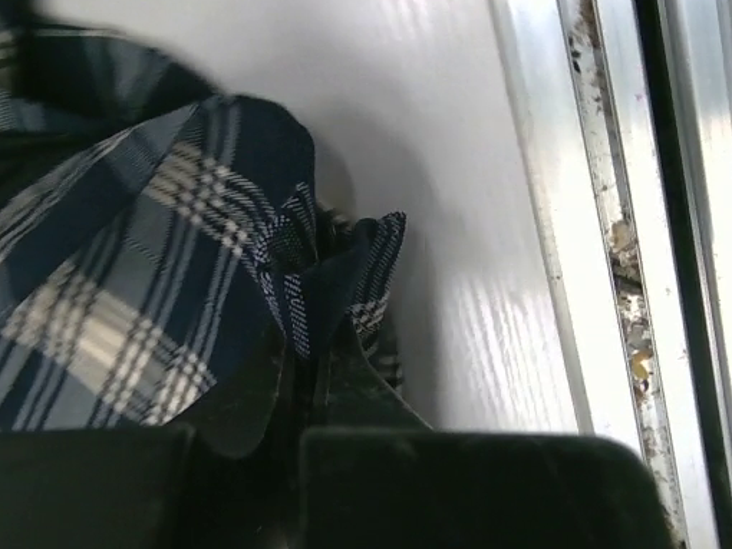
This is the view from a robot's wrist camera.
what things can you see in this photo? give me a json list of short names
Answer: ["cloth", "black gripper", "white surface", "metal track", "debris in the track"]
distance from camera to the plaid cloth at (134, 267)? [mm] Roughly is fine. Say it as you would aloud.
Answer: one hundred sixty-eight millimetres
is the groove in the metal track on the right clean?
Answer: no, there's dirt and bits of debris in it.
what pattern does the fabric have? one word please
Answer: plaid
